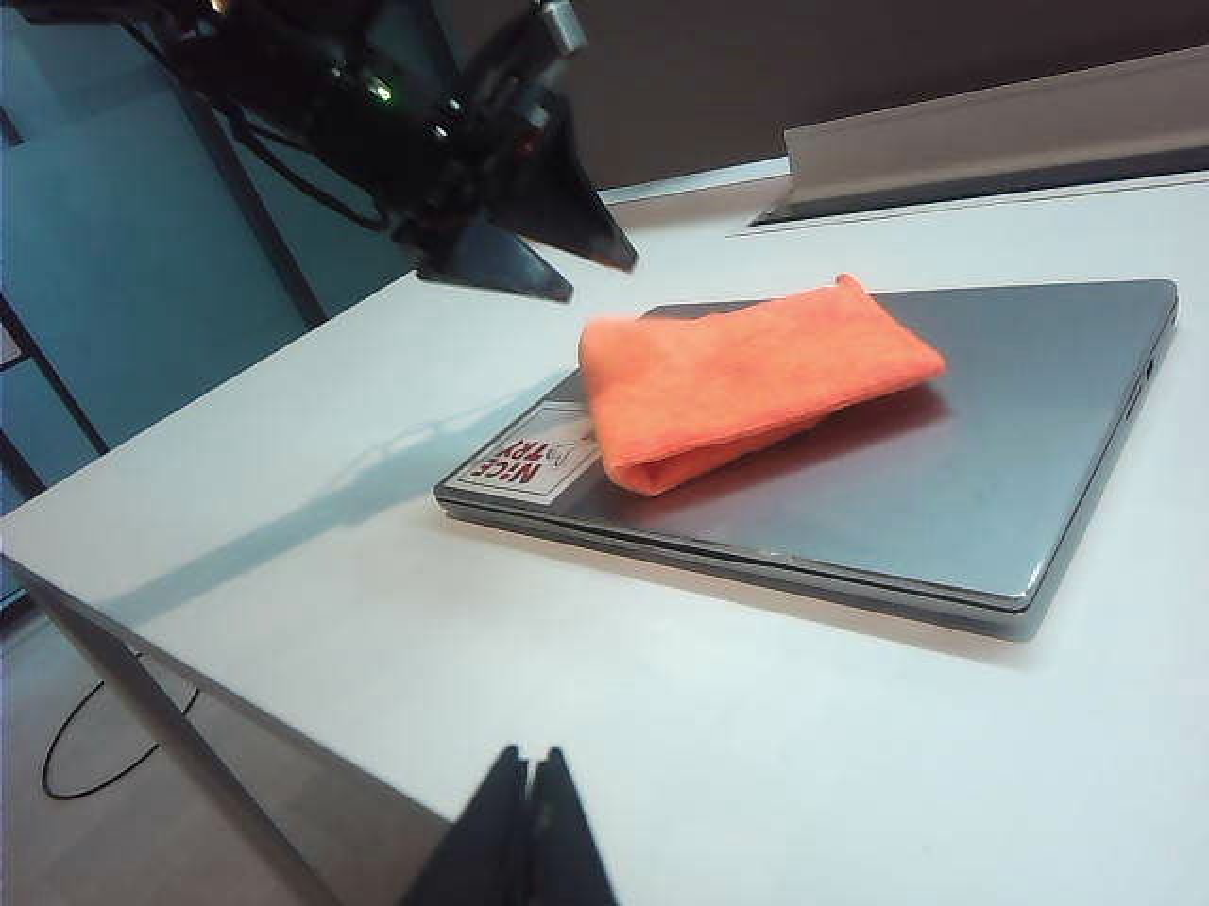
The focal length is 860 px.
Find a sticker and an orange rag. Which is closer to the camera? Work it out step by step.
Sticker: at (548, 452), depth ≈ 47.6 cm
Orange rag: at (694, 395), depth ≈ 42.5 cm
Comparison: 42.5 < 47.6
Closer to the camera: orange rag
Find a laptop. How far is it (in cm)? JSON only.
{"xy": [937, 501], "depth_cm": 32.7}
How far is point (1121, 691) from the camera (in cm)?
25.5
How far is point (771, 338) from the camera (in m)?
0.454
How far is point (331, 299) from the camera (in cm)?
313.1
